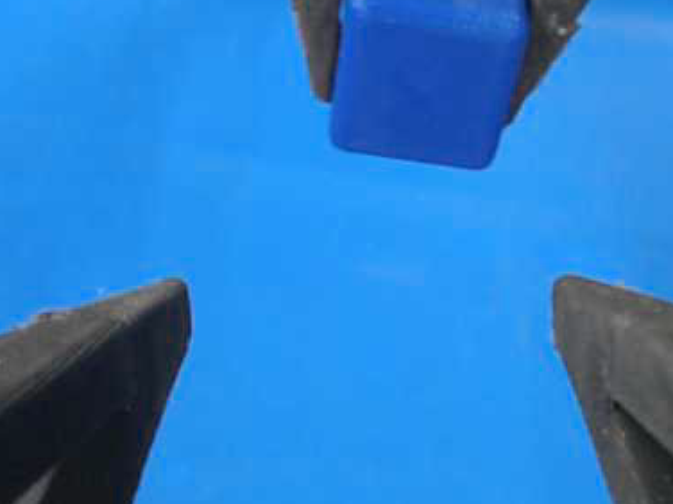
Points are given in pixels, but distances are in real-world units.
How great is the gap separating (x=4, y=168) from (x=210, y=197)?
0.318 ft

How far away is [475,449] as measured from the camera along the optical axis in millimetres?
491

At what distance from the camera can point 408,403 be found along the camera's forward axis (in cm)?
50.3

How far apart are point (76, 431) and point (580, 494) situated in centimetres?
39.9

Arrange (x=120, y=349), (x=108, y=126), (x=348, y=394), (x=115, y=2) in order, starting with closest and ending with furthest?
(x=120, y=349) < (x=348, y=394) < (x=108, y=126) < (x=115, y=2)

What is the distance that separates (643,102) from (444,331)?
0.763ft

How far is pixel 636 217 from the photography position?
0.611 metres

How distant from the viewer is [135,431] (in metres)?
0.137

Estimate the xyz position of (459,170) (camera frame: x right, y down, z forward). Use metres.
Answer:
(0.065, -0.043, 0.618)

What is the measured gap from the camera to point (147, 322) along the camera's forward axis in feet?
0.455

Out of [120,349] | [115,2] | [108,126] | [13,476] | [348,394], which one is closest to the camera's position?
[13,476]

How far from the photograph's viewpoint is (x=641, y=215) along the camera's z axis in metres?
0.613

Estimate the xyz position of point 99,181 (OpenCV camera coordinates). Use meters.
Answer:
(-0.113, -0.034, 0.563)

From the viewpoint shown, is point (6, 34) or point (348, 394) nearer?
point (348, 394)

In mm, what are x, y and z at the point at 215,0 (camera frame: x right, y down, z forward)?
(-71, -149, 691)

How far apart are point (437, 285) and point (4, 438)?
464 mm

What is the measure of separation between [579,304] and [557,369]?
39.7cm

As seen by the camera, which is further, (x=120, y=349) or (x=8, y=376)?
(x=120, y=349)

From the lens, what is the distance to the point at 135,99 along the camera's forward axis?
2.013ft

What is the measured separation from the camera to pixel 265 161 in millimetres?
597

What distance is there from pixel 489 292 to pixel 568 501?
117 millimetres

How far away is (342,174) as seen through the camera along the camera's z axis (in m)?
0.602

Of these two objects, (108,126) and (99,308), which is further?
(108,126)
